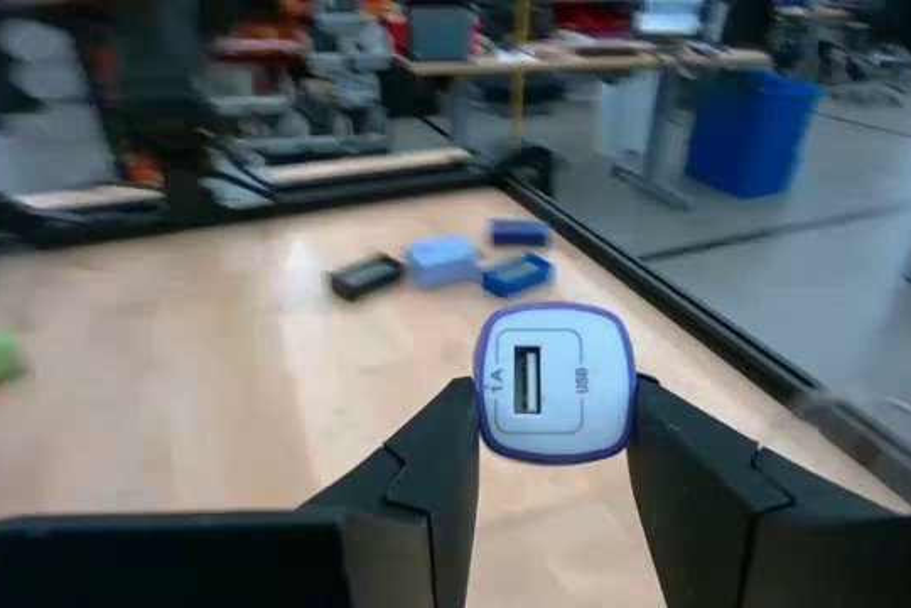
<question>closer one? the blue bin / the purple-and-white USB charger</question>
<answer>The purple-and-white USB charger.</answer>
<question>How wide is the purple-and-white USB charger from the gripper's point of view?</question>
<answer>3 cm.</answer>
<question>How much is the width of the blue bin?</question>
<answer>58 cm.</answer>
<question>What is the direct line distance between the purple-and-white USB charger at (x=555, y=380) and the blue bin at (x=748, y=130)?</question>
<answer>310 cm.</answer>
